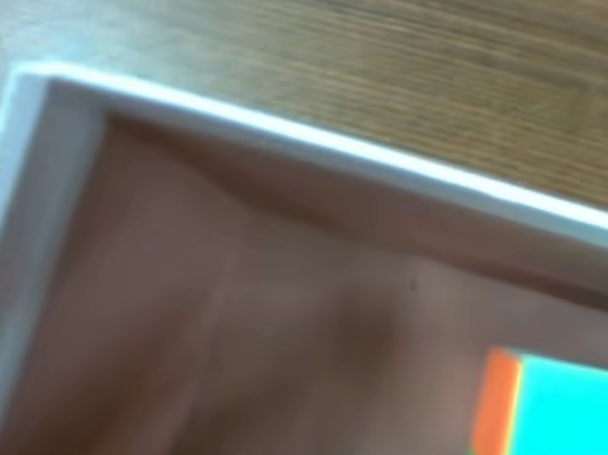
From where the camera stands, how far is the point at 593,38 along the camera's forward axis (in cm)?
16.2

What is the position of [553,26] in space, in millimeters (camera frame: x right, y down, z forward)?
(65, -53, 164)

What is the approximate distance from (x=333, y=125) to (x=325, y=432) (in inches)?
3.10

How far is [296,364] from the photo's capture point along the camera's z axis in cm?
16.1

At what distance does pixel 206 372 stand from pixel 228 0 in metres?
0.099

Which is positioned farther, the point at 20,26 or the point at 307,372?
the point at 20,26

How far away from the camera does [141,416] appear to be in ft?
0.543

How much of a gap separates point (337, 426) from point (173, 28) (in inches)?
4.51

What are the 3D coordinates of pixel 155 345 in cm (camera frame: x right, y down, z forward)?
(-3.7, 3.0, 16.8)

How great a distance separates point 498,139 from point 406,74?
30 millimetres

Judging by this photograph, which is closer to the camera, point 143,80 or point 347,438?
point 347,438

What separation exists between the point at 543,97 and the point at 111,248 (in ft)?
0.379

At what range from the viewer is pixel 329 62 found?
0.569 ft

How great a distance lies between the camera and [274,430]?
0.524 feet

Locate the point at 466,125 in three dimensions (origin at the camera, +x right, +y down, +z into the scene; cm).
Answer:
(4.2, -2.6, 16.4)

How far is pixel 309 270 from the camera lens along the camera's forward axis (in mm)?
164

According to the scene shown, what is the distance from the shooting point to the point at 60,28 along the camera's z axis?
0.619 ft

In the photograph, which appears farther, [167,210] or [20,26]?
[20,26]

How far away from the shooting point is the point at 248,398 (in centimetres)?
16.2

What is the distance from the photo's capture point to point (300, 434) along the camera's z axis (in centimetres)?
15.9
